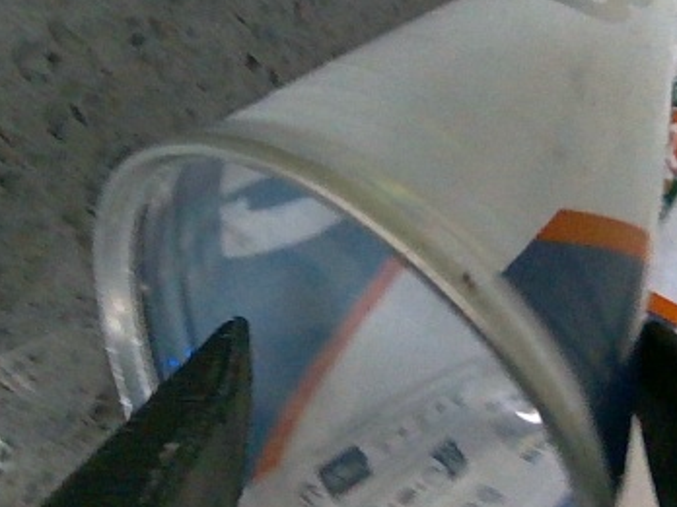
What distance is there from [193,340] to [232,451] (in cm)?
2.5

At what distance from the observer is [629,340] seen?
8.6 centimetres

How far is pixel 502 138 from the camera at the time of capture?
83 mm

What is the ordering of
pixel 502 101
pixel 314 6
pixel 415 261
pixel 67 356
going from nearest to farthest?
1. pixel 415 261
2. pixel 502 101
3. pixel 67 356
4. pixel 314 6

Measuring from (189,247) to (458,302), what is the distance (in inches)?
2.18

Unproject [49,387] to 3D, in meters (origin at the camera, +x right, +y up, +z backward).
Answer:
(-0.039, -0.018, -0.107)

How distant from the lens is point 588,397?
0.239 feet

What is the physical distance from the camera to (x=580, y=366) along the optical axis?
7.4cm

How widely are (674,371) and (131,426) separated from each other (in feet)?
0.20

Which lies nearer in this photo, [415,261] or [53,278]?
[415,261]

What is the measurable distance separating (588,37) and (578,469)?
62 millimetres

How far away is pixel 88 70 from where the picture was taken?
0.317 feet

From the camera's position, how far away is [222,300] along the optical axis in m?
0.12

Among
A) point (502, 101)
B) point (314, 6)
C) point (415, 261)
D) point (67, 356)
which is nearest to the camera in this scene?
point (415, 261)

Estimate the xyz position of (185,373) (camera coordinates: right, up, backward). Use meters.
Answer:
(-0.017, -0.013, -0.089)

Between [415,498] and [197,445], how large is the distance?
0.05m

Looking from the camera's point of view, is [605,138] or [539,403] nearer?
[539,403]

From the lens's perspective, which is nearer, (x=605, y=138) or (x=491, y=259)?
(x=491, y=259)

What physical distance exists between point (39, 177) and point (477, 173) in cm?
5.4

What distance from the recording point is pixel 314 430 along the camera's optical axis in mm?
126

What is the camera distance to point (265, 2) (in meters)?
0.12

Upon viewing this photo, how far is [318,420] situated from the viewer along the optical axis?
0.13 metres

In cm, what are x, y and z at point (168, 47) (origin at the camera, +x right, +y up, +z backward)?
(-2.3, 2.9, -10.6)
